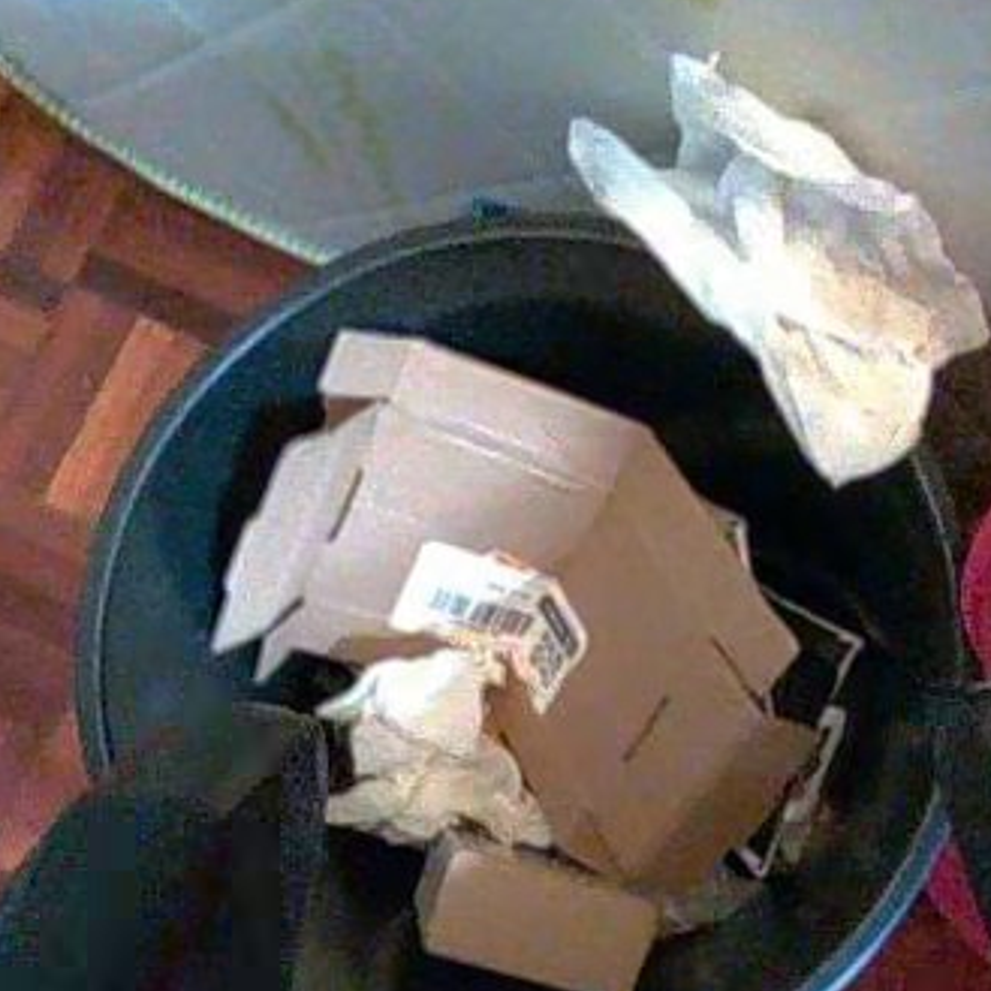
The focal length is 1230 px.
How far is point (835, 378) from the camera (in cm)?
39.3
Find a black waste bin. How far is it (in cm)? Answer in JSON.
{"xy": [140, 543], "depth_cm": 42.0}
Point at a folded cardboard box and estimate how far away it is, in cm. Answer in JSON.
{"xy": [555, 606], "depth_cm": 54.6}
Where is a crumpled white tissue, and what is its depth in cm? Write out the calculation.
Position in the image: (793, 239)
Endpoints: (672, 99), (927, 407)
Size in pixels = √((927 - 672)² + (407 - 99)²) = 400 px
Actual size ≈ 13.2 cm
Depth = focal length · actual size / size in pixels = 1230 · 13.2 / 400 = 40.6 cm
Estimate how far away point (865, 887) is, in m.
0.409
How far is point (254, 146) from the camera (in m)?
0.603
